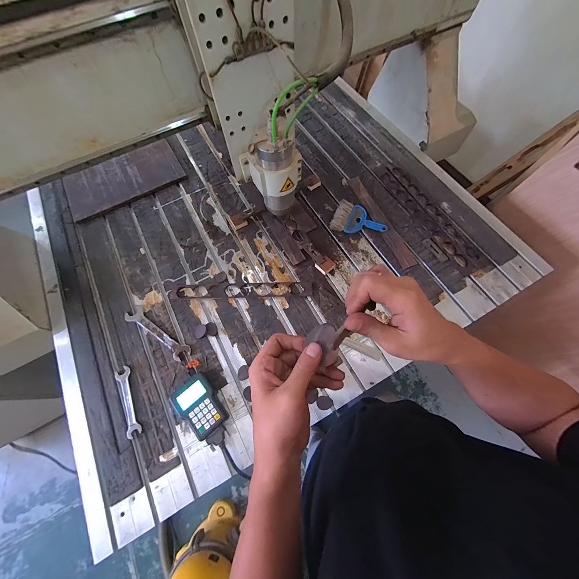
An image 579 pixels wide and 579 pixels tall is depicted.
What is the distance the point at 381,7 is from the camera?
649mm

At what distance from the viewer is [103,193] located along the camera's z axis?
0.973m

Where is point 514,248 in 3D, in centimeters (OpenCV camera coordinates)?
(76.1, -13.9, 82.5)

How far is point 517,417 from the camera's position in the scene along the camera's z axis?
30.6 centimetres

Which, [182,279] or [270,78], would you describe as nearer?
[270,78]

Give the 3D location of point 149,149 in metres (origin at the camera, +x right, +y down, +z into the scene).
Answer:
(-0.605, -0.605, 1.051)

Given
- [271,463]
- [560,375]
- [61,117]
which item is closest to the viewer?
[271,463]

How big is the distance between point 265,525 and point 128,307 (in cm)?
75.8

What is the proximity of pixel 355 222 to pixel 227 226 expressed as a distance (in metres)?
0.470

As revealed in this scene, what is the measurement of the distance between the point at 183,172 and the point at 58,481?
5.514ft

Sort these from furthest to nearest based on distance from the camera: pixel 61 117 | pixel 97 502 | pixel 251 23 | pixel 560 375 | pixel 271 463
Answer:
pixel 560 375, pixel 97 502, pixel 61 117, pixel 251 23, pixel 271 463

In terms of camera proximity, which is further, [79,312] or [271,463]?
[79,312]

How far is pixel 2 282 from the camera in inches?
27.65

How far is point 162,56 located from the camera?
1.706 feet

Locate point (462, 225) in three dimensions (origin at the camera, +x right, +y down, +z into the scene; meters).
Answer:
(0.609, -0.227, 0.859)

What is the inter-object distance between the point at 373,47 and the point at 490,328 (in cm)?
127.0

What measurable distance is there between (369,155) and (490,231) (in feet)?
1.728

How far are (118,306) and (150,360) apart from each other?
8.73 inches

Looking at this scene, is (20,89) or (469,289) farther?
(469,289)

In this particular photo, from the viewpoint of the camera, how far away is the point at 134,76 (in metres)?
0.527

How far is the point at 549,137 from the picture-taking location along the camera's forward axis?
114.1cm

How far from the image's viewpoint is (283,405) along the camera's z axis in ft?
0.717

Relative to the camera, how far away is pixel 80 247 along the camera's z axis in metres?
0.887
